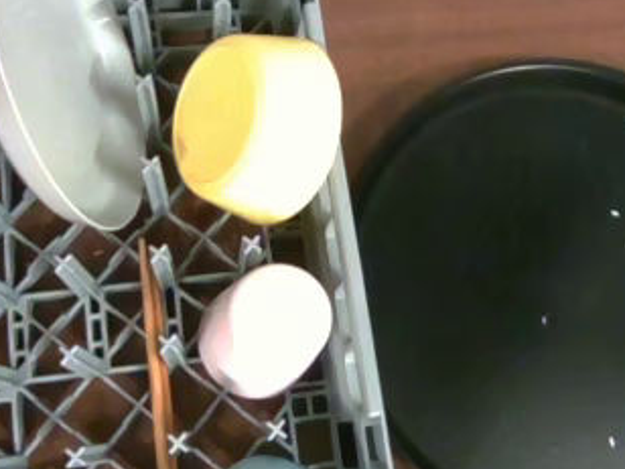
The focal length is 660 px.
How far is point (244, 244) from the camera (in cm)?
40.0
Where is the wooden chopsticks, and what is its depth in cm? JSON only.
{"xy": [163, 429], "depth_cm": 40.9}
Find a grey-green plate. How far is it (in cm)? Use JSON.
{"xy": [45, 63], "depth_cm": 37.6}
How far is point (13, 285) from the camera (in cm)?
43.3
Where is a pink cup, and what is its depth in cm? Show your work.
Position in the image: (266, 329)
Endpoints: (226, 290), (306, 370)
Size in the image = sqrt((306 - 226)^2 + (370 - 290)^2) = 113 px
Physical size ≈ 6.3 cm
Depth = focal length * physical size / size in the image = 660 * 6.3 / 113 = 36.8 cm
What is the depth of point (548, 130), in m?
0.52
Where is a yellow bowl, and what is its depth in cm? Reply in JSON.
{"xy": [256, 126], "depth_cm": 36.2}
